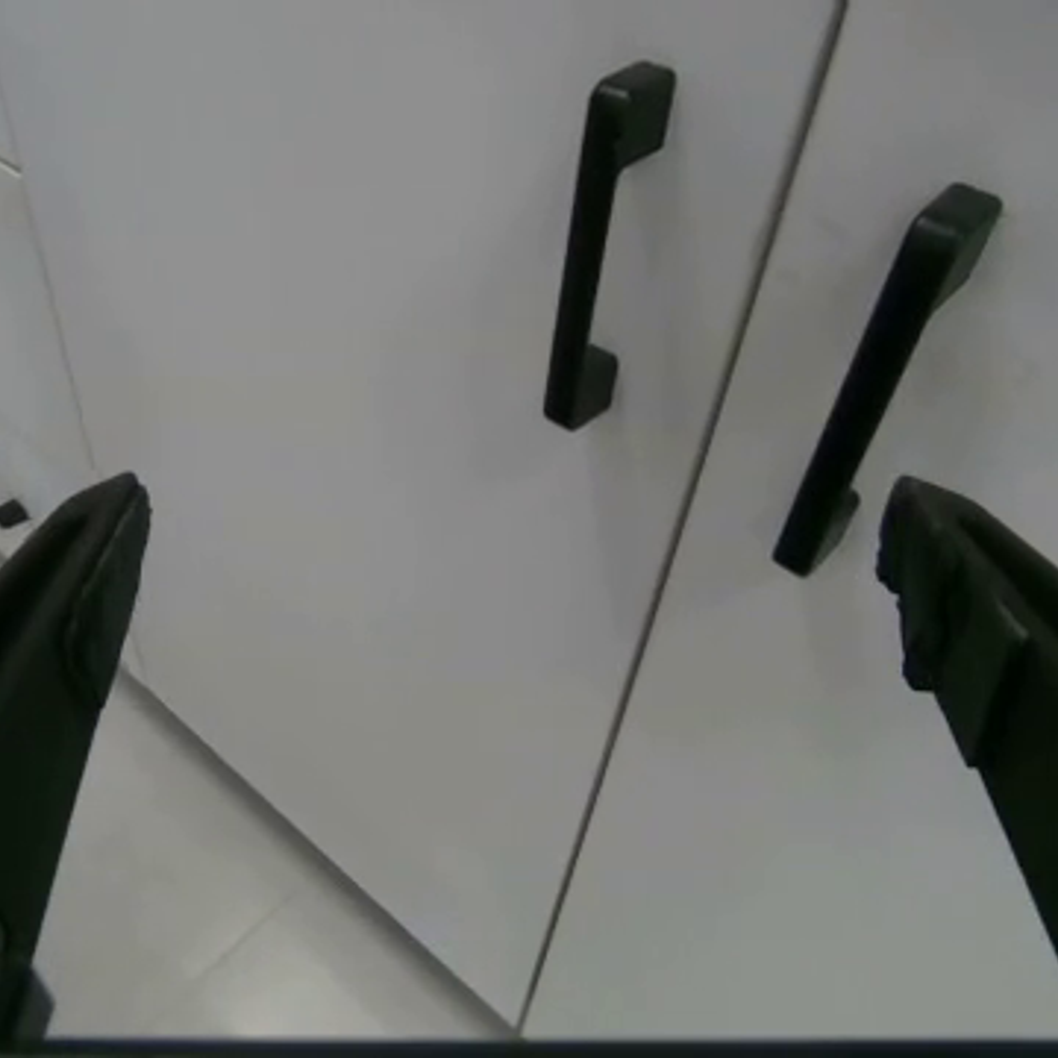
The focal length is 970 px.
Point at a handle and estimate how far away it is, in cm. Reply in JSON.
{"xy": [950, 230], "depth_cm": 18.3}
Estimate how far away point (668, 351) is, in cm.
26.8
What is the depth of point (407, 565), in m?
0.413
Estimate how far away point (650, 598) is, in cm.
31.8
